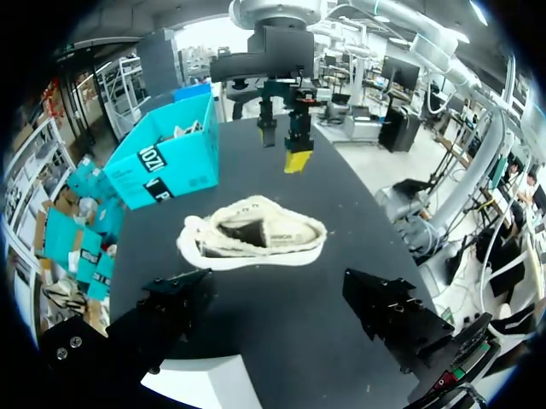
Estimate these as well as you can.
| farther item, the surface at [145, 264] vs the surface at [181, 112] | the surface at [181, 112] |
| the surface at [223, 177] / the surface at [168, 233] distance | 20.4cm |
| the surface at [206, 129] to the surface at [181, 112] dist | 35.5cm |
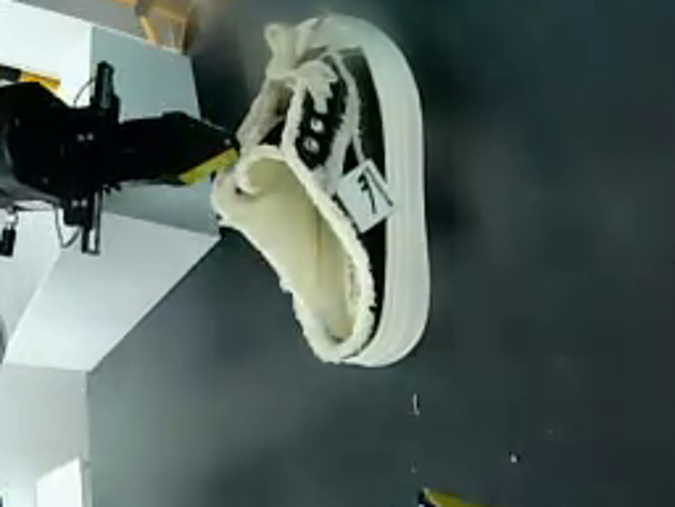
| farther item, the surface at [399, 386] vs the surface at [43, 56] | the surface at [43, 56] |
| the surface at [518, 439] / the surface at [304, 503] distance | 18.1cm |
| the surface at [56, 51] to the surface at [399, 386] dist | 207.7cm |
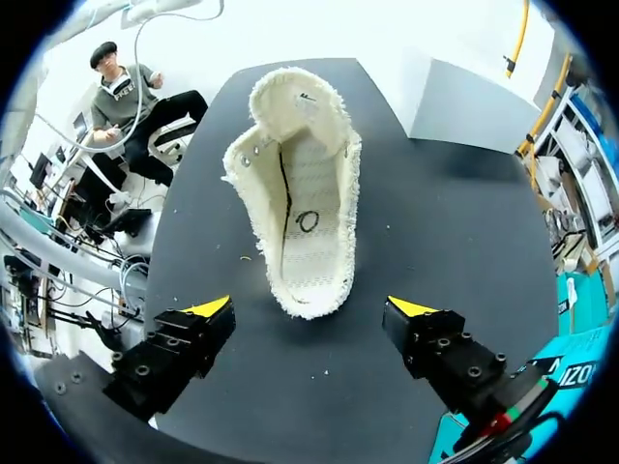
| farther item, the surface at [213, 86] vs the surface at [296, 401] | the surface at [213, 86] |
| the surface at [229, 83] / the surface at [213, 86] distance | 131.3cm |
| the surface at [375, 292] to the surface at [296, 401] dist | 13.8cm |
